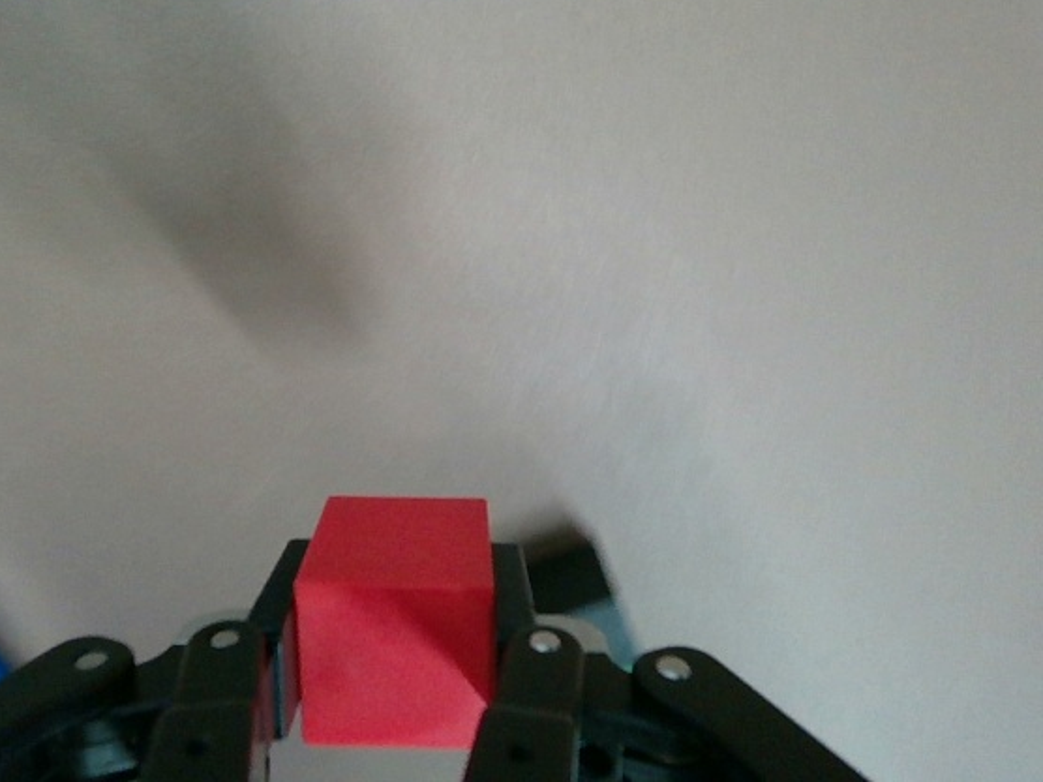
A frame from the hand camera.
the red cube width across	3.3 centimeters
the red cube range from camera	12.4 centimeters
